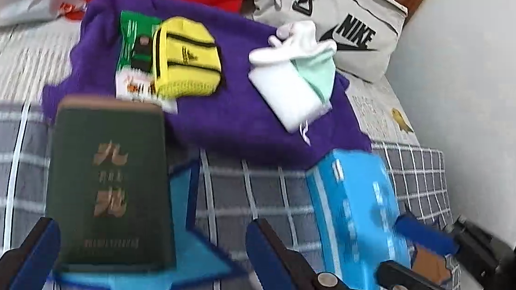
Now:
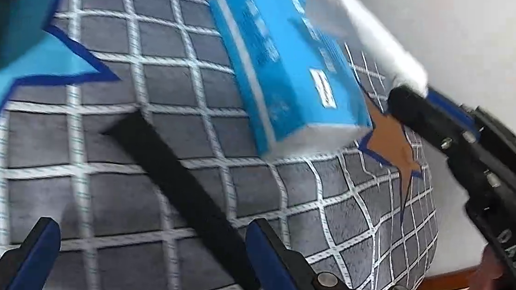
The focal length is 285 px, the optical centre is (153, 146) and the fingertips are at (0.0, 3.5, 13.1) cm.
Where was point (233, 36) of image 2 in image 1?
[326, 220]
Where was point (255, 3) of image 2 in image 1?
[349, 204]
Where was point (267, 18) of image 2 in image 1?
[355, 219]
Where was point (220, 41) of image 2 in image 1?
[313, 217]
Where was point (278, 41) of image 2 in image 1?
[361, 245]
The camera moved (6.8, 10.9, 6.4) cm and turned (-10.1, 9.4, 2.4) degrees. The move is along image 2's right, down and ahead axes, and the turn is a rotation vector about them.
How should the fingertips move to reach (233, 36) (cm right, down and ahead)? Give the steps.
Same point in image 1: (326, 220)
Lens distortion: too large to triangulate
Estimated depth ≈ 20.7 cm
Right of the camera ≈ 6.4 cm
Down from the camera ≈ -8.7 cm
From the fingertips = (right, down, depth) - fingertips = (6.4, -8.7, 20.7) - (0.0, 3.5, 13.1) = (6.4, -12.2, 7.6) cm
Would closing now pinch that exact spot? no
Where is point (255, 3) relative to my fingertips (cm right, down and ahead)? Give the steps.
Same point in image 1: (349, 204)
Lens distortion: too large to triangulate
Estimated depth ≈ 17.5 cm
Right of the camera ≈ 7.3 cm
Down from the camera ≈ -10.2 cm
From the fingertips = (right, down, depth) - fingertips = (7.3, -10.2, 17.5) - (0.0, 3.5, 13.1) = (7.3, -13.7, 4.4) cm
Would closing now pinch that exact spot? no
